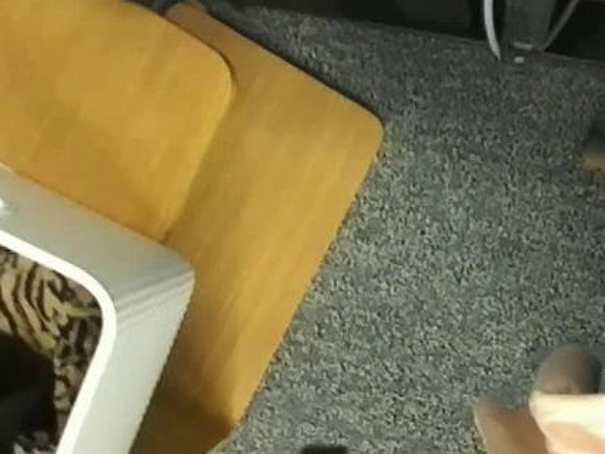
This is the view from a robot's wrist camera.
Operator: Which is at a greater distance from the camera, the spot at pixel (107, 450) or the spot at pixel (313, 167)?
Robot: the spot at pixel (313, 167)
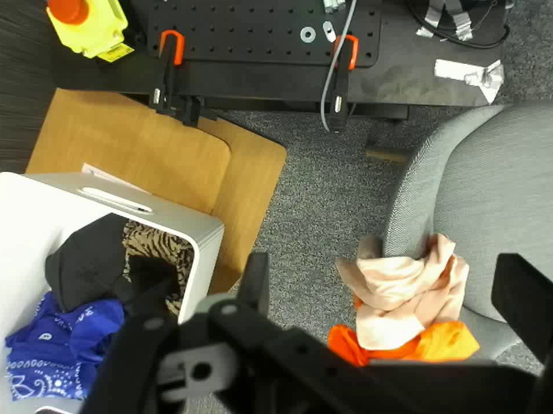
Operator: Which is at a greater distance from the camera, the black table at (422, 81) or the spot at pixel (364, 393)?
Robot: the black table at (422, 81)
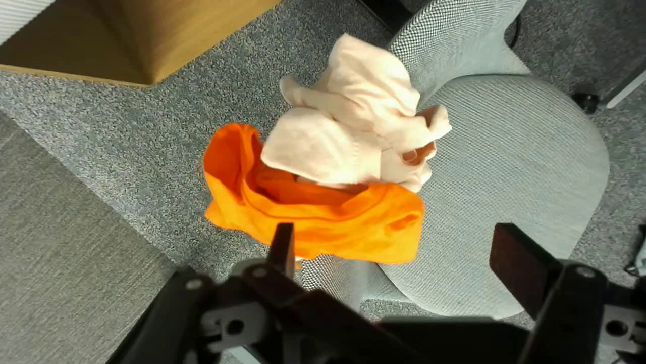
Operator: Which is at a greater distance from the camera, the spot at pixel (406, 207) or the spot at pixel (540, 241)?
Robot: the spot at pixel (540, 241)
